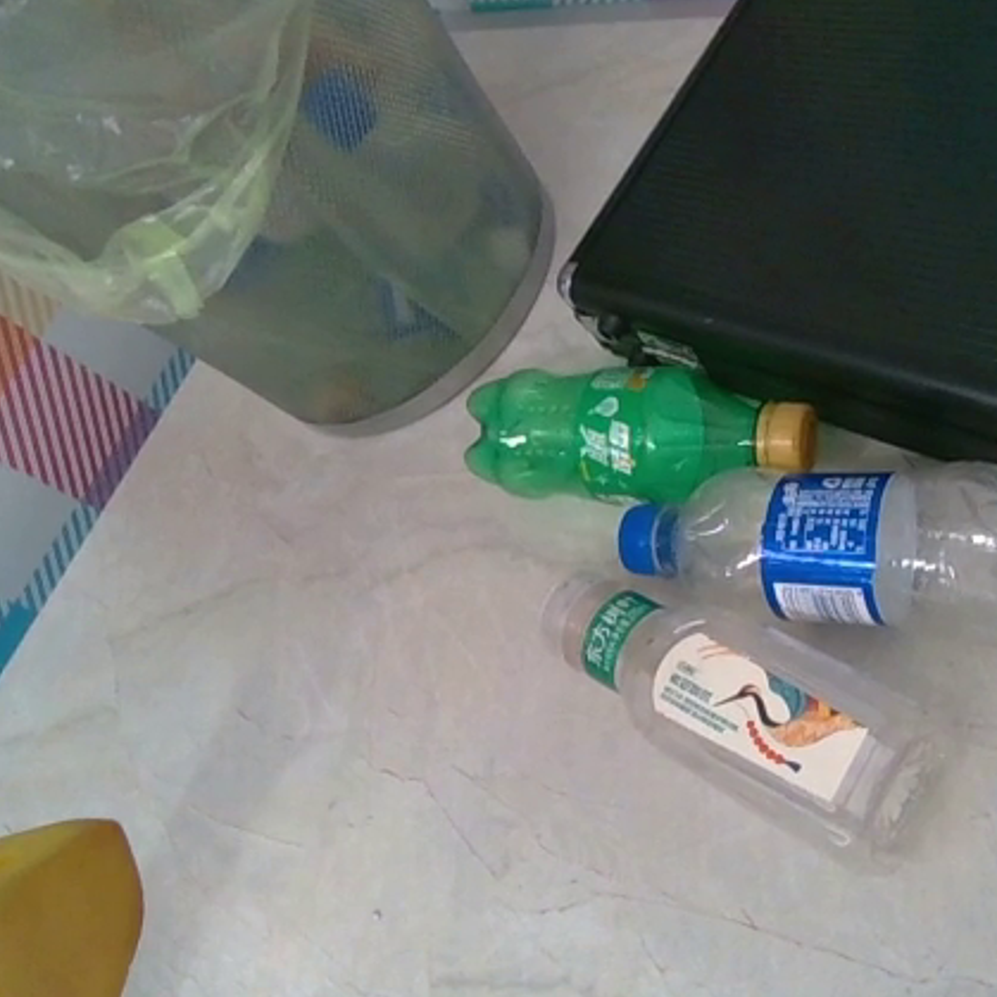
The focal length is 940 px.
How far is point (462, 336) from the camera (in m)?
0.51
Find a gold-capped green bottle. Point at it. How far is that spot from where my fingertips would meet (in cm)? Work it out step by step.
Where the fingertips would meet: at (598, 867), depth ≈ 9.3 cm
Gold-capped green bottle: at (610, 436), depth ≈ 39.1 cm
Ahead = object depth − fingertip depth = 39.1 − 9.3 = 29.8 cm
Right of the fingertips ≈ 1.0 cm
Down from the fingertips ≈ -6.8 cm
Straight-line distance = √(ahead² + right² + down²) = √(29.8² + 1.0² + (-6.8)²) = 30.6 cm
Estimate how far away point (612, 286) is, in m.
0.42
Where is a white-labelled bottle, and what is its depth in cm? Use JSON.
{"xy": [753, 707], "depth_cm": 31.0}
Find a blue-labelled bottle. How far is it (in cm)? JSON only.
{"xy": [845, 541], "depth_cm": 32.3}
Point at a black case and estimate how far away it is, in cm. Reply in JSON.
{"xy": [976, 179], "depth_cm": 35.1}
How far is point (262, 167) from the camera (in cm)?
38.1
